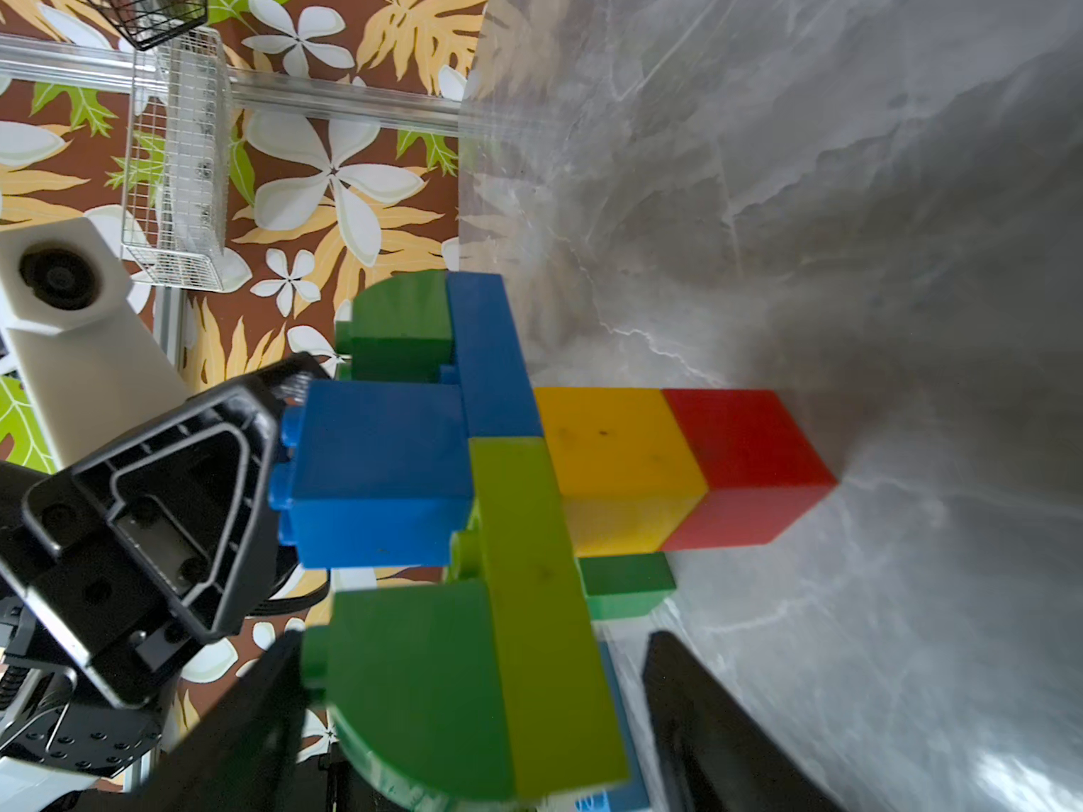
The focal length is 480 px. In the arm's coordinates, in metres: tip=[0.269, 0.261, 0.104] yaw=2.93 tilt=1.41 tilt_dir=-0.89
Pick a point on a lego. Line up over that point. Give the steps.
Lego: at (768, 477)
Spot straight below the gripper: (878, 634)
Error right in the image ≈ -0.006 m
Error up in the image ≈ 0.034 m
Image right, in the arm's axes = (cos(yaw), sin(yaw)) = (cos(2.93), sin(2.93)) = (-0.978, 0.210)
Image up, in the arm's axes = (-sin(yaw), cos(yaw)) = (-0.210, -0.978)
Move = error right × image right + error up × image up = -0.006 × (-0.978, 0.210) + 0.034 × (-0.210, -0.978) = (-0.001, -0.035) m
Goal = tip + move = (0.269, 0.261) + (-0.001, -0.035) = (0.268, 0.226) m
Length of the move = √((-0.001)² + (-0.035)²) = 0.035 m
Already lined up (within 0.02 m)? 0.035 ≥ 0.02, so no
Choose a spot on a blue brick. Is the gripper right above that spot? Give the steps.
Blue brick: at (489, 361)
Spot straight below the gripper: (878, 634)
Error right in the image ≈ -0.023 m
Error up in the image ≈ 0.063 m
Image right, in the arm's axes = (cos(yaw), sin(yaw)) = (cos(2.93), sin(2.93)) = (-0.978, 0.210)
Image up, in the arm's axes = (-sin(yaw), cos(yaw)) = (-0.210, -0.978)
Move = error right × image right + error up × image up = -0.023 × (-0.978, 0.210) + 0.063 × (-0.210, -0.978) = (0.009, -0.066) m
Goal = tip + move = (0.269, 0.261) + (0.009, -0.066) = (0.278, 0.195) m
Length of the move = √(0.009² + (-0.066)²) = 0.067 m
Lined up (within 0.02 m)? 0.067 ≥ 0.02, so no
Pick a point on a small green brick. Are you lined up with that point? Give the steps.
Small green brick: at (395, 338)
Spot straight below the gripper: (878, 634)
Error right in the image ≈ -0.030 m
Error up in the image ≈ 0.069 m
Image right, in the arm's axes = (cos(yaw), sin(yaw)) = (cos(2.93), sin(2.93)) = (-0.978, 0.210)
Image up, in the arm's axes = (-sin(yaw), cos(yaw)) = (-0.210, -0.978)
Move = error right × image right + error up × image up = -0.030 × (-0.978, 0.210) + 0.069 × (-0.210, -0.978) = (0.015, -0.074) m
Goal = tip + move = (0.269, 0.261) + (0.015, -0.074) = (0.284, 0.187) m
Length of the move = √(0.015² + (-0.074)²) = 0.076 m
Lined up (within 0.02 m)? 0.076 ≥ 0.02, so no
